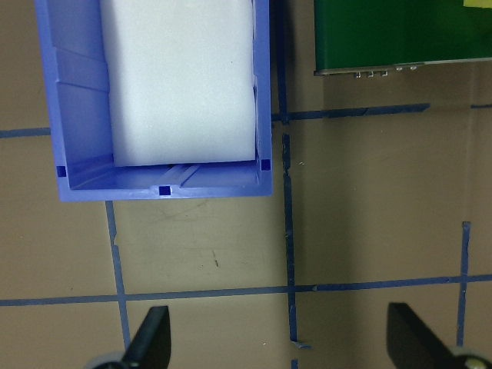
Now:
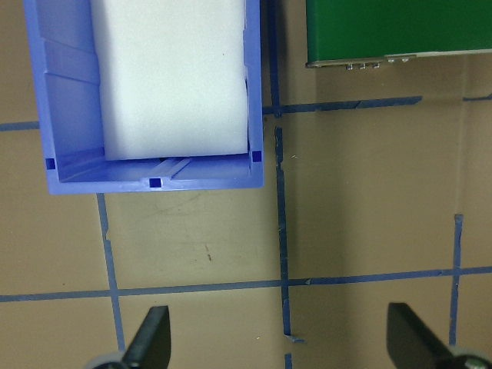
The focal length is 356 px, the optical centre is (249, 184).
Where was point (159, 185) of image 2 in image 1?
[168, 193]
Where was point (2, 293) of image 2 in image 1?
[11, 297]
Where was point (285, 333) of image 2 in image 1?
[292, 339]
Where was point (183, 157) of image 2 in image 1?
[191, 164]
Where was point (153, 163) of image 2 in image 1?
[161, 170]
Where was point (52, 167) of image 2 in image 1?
[63, 174]
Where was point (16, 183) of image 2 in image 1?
[26, 188]
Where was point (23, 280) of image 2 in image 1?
[31, 285]
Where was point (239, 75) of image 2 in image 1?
[247, 83]
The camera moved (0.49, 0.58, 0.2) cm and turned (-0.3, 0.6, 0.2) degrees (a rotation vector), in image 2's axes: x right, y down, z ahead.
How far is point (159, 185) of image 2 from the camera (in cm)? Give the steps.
In image 1: (168, 193)
Lens distortion: small
With the camera's turn undone = (168, 193) rotated by (0.3, -0.6, -0.2) degrees = (164, 191)
Disparity in y = 191 - 185 = 6 px, too small to triangulate
Depth ≈ 33.2 cm
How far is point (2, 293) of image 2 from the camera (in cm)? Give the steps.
In image 1: (11, 297)
Lens distortion: small
With the camera's turn undone = (11, 297) rotated by (0.3, -0.6, -0.2) degrees = (6, 297)
Disparity in x = 6 - 2 = 4 px, too small to triangulate
Depth ≈ 49.7 cm
